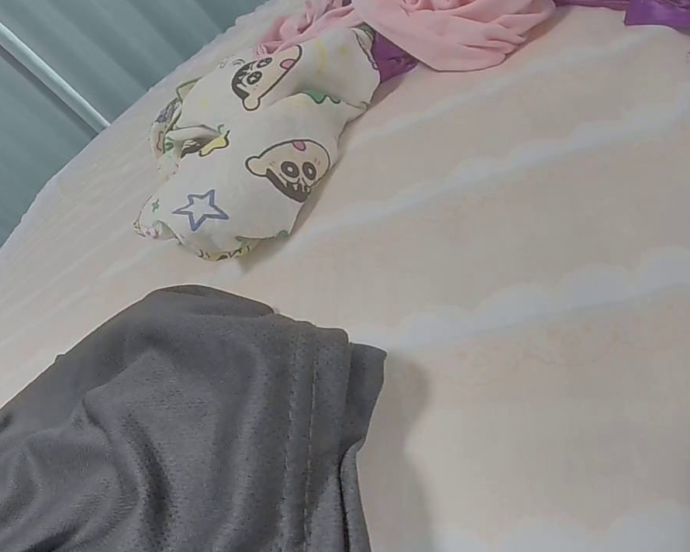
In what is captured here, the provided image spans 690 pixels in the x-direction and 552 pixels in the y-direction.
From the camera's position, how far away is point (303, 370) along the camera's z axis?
12.0cm

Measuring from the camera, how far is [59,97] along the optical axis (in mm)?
1403

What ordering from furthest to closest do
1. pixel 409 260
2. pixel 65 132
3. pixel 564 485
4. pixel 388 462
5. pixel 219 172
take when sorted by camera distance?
1. pixel 65 132
2. pixel 219 172
3. pixel 409 260
4. pixel 388 462
5. pixel 564 485

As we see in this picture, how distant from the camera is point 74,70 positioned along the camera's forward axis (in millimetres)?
1345

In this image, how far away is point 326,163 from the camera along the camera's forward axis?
0.249 metres

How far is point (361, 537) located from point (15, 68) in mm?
2016

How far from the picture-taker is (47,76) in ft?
4.335

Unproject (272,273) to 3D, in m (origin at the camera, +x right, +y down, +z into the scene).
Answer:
(-0.038, -0.002, 0.215)

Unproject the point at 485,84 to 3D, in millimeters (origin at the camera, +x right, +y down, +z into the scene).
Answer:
(88, -114, 246)

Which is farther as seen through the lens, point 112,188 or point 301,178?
point 112,188

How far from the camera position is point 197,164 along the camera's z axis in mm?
222

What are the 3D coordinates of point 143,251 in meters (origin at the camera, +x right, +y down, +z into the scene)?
(-0.170, -0.027, 0.322)

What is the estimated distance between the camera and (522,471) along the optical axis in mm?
106

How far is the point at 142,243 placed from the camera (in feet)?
1.102

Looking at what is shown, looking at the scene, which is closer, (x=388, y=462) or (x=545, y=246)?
(x=388, y=462)

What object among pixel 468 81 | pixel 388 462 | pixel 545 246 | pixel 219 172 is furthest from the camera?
pixel 468 81

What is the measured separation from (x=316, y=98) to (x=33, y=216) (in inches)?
44.95

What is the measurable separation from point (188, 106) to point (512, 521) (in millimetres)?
319

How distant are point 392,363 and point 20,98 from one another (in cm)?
202.8

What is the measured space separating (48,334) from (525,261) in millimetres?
402

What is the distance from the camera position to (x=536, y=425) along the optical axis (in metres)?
0.113

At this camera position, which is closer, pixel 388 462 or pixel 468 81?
pixel 388 462

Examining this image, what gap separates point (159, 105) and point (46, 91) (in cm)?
110.5
